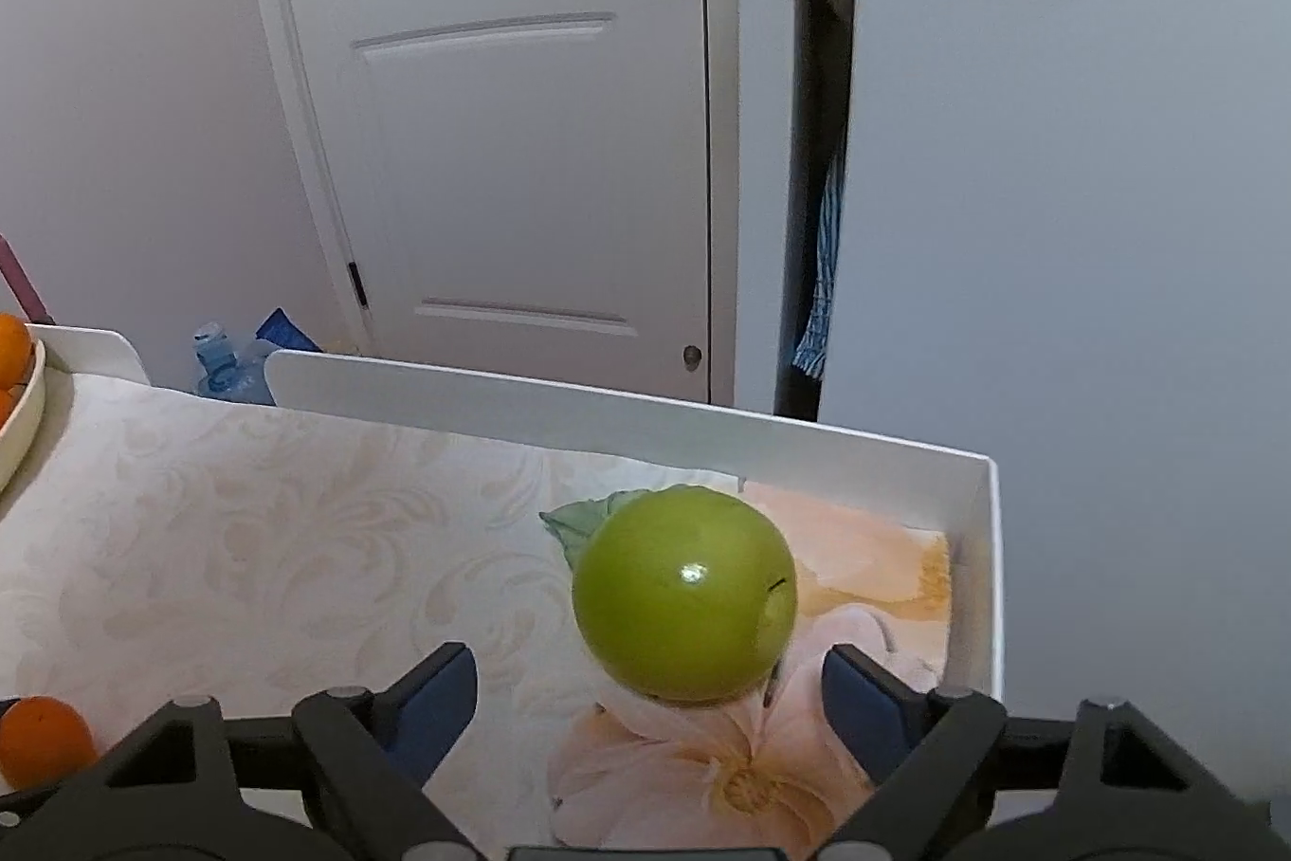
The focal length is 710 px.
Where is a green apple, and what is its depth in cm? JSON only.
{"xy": [684, 592], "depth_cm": 15.2}
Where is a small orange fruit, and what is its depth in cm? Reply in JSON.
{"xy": [63, 745], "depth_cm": 14.3}
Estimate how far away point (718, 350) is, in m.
1.24
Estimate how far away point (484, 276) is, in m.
1.27
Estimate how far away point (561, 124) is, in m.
1.00
